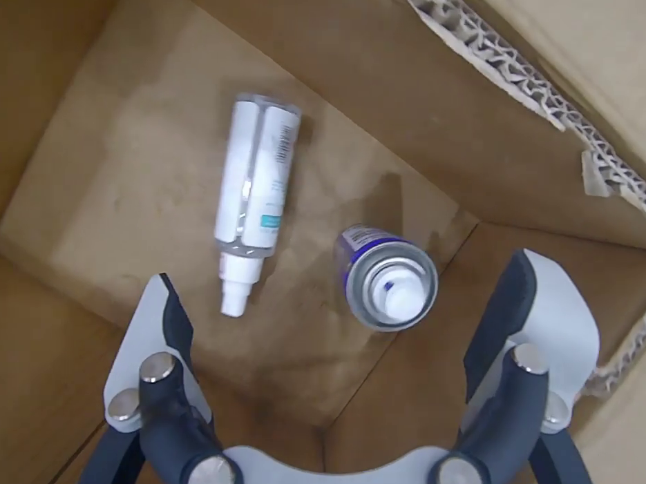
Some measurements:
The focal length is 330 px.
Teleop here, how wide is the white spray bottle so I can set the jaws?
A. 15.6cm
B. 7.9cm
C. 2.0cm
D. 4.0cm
D
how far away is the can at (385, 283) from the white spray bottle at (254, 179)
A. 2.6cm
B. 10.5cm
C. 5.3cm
B
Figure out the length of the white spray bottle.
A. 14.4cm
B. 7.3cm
A
